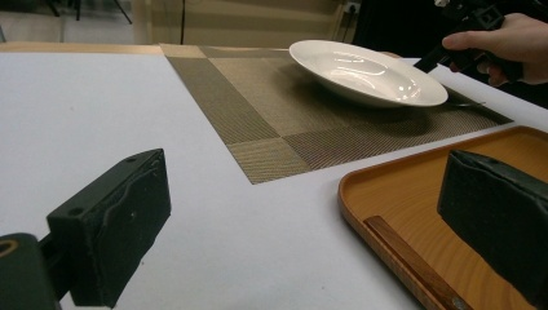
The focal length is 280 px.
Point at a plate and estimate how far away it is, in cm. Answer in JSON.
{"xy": [370, 76], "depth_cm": 43.4}
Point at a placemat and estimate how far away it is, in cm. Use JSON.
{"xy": [294, 131], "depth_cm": 27.6}
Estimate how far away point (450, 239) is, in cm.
19.3
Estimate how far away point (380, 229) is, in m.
0.17
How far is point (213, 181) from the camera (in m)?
0.20
